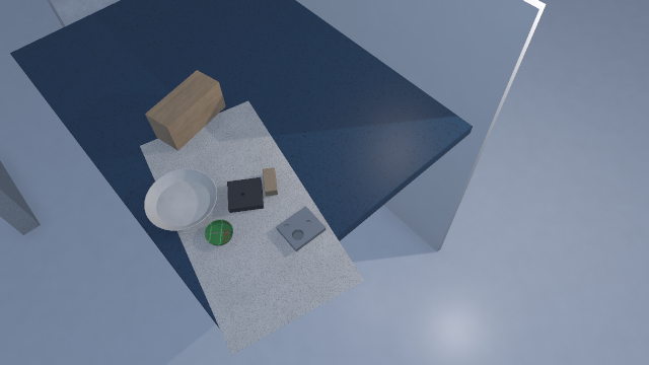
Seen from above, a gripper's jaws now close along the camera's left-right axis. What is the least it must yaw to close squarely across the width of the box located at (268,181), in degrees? 7
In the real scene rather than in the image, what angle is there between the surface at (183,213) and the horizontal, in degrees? 0
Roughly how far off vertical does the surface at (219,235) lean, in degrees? 89
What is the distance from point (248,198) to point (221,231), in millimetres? 86
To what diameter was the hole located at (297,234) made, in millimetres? 24
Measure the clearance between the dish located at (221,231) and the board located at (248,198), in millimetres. 22
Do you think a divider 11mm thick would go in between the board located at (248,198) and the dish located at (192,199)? Yes
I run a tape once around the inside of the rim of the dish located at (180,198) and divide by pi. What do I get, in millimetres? 144
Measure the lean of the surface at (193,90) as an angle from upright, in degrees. 90
